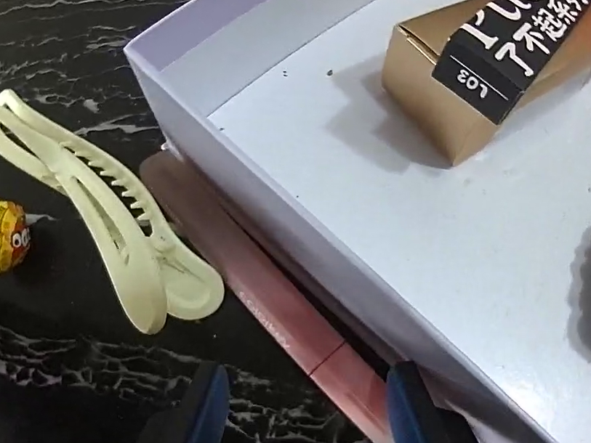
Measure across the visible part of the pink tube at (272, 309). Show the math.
Actual size ≈ 1.6 cm
Edge pixels: (258, 322), (297, 287)
Apparent size = √((297 - 258)² + (322 - 287)²) = 52 px
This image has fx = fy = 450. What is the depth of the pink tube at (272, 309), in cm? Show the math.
Depth = focal length · actual size / apparent size = 450 · 1.6 / 52 = 13.8 cm
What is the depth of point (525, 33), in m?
0.11
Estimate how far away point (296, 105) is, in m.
0.17
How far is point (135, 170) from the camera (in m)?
0.16
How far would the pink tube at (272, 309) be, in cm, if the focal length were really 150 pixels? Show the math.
Depth = focal length · actual size / apparent size = 150 · 1.6 / 52 = 4.6 cm
